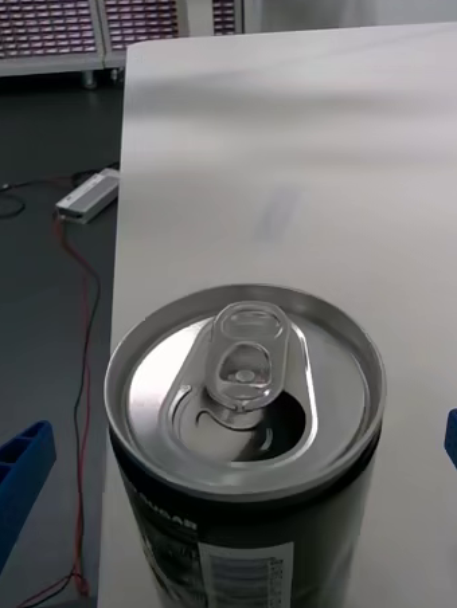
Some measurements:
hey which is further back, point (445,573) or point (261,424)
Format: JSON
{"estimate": "point (445,573)"}

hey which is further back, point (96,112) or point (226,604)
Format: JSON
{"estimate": "point (96,112)"}

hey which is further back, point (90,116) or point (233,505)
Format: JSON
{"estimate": "point (90,116)"}

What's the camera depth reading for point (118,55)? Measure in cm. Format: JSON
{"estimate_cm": 317.4}

